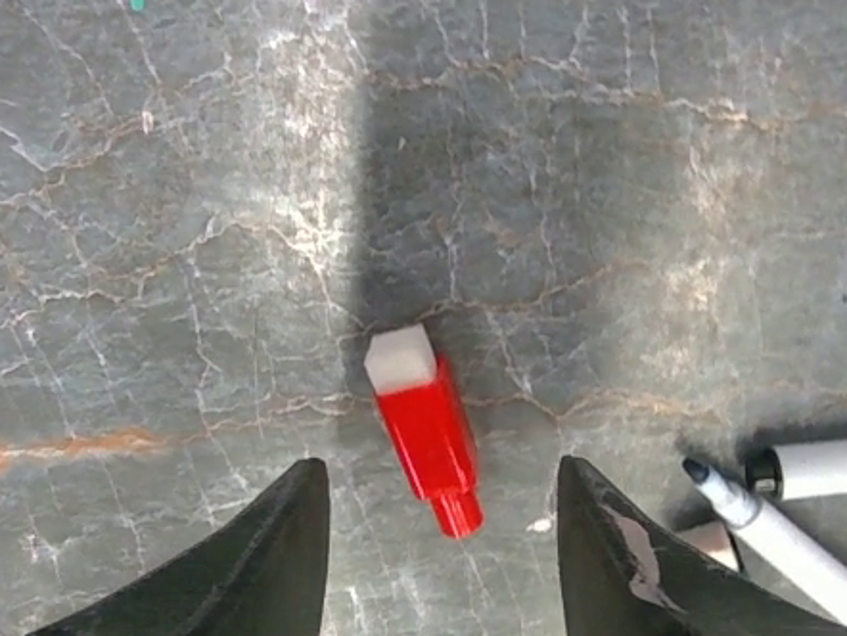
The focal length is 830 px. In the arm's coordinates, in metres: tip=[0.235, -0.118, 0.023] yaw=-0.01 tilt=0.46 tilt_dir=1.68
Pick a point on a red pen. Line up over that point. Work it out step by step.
Red pen: pixel (418, 403)
Going straight down, the gripper lands at: (441, 472)
Gap right in the picture ~ -0.003 m
Gap up in the picture ~ 0.013 m
Picture right, in the arm's axes = (cos(yaw), sin(yaw)) = (cos(-0.01), sin(-0.01)) = (1.000, -0.010)
Picture up, in the arm's axes = (-sin(yaw), cos(yaw)) = (0.010, 1.000)
Move = gap right * picture right + gap up * picture up = -0.003 * (1.000, -0.010) + 0.013 * (0.010, 1.000) = (-0.003, 0.013) m
Target = tip + move = (0.235, -0.118) + (-0.003, 0.013) = (0.232, -0.105) m
Length of the move = sqrt((-0.003)**2 + 0.013**2) = 0.013 m
Already lined up (within 0.02 m)? 0.013 < 0.02, so yes
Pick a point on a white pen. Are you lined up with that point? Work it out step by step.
White pen: pixel (752, 516)
Going straight down, the gripper lands at: (441, 472)
Gap right in the picture ~ 0.059 m
Gap up in the picture ~ -0.012 m
Picture right, in the arm's axes = (cos(yaw), sin(yaw)) = (cos(-0.01), sin(-0.01)) = (1.000, -0.010)
Picture up, in the arm's axes = (-sin(yaw), cos(yaw)) = (0.010, 1.000)
Move = gap right * picture right + gap up * picture up = 0.059 * (1.000, -0.010) + (-0.012) * (0.010, 1.000) = (0.059, -0.013) m
Target = tip + move = (0.235, -0.118) + (0.059, -0.013) = (0.294, -0.131) m
Length of the move = sqrt(0.059**2 + (-0.013)**2) = 0.060 m
Lined up (within 0.02 m)? 0.060 >= 0.02, so no
